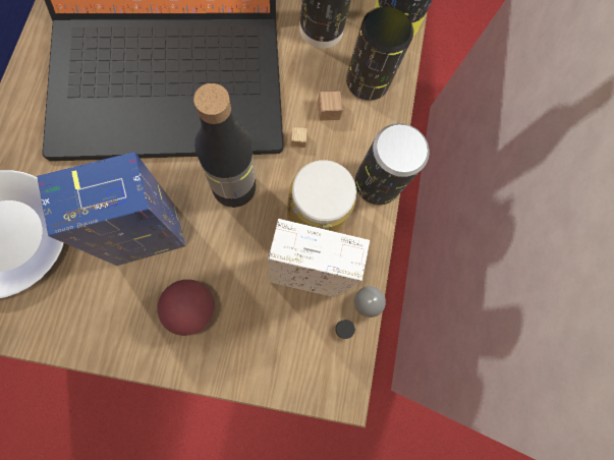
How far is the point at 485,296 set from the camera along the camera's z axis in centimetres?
87.9

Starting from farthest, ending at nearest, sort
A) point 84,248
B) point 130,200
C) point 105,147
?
point 105,147 > point 84,248 > point 130,200

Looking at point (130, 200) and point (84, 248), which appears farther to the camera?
point (84, 248)

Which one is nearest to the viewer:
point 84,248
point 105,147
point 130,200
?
point 130,200

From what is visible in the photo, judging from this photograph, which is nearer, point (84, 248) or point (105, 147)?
point (84, 248)

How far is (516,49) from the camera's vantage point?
971mm

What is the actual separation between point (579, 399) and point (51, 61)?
2.764 feet

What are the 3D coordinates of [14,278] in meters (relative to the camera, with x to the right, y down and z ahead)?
(-0.359, 0.060, 0.537)

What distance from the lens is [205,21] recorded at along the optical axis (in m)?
0.64

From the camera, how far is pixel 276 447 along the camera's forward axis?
51.81 inches

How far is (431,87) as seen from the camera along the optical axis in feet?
5.40

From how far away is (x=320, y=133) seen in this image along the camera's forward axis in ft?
2.05

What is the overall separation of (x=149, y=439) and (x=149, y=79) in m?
1.10

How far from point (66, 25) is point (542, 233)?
31.49 inches

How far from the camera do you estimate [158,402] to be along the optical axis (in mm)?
1319

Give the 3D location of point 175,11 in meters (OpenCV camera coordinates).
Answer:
(-0.190, -0.316, 0.628)

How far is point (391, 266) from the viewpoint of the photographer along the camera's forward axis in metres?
1.47

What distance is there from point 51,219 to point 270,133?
30.7 centimetres

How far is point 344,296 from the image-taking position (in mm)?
575

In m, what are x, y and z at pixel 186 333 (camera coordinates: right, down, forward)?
(-0.139, 0.119, 0.504)

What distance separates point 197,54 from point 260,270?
325mm

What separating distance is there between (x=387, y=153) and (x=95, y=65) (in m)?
0.43
